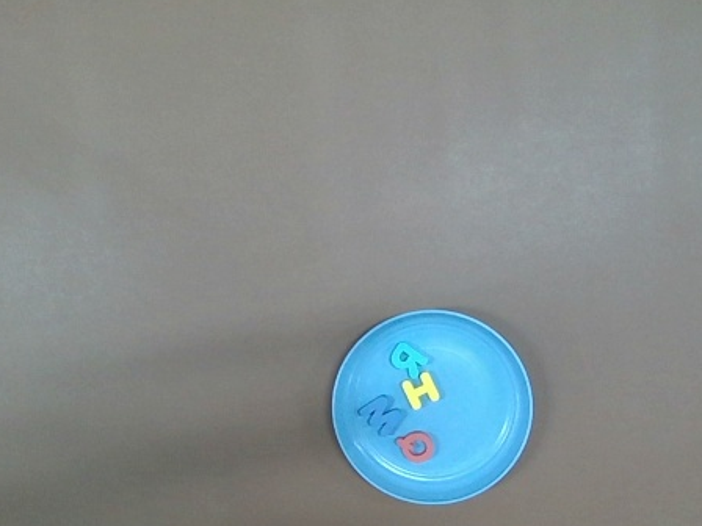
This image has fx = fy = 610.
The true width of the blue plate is one hundred ninety-six millimetres.
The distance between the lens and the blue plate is six hundred twelve millimetres.
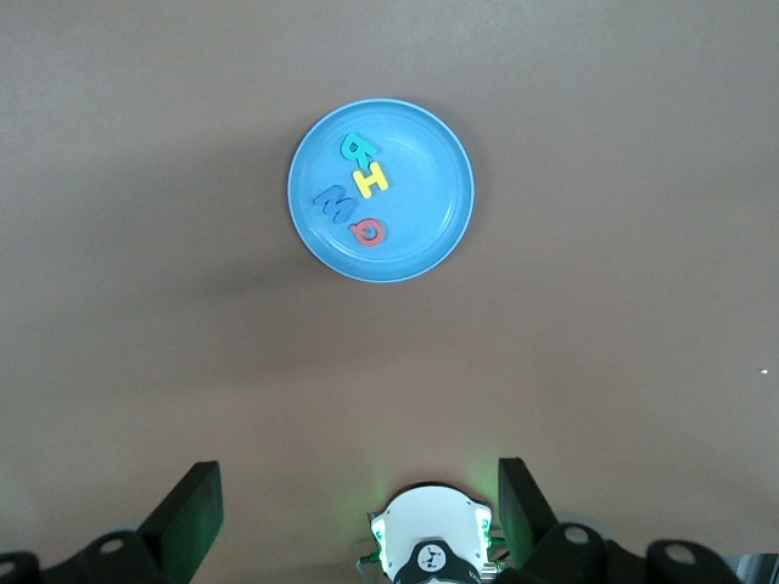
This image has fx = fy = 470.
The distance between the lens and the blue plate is five hundred thirteen millimetres.
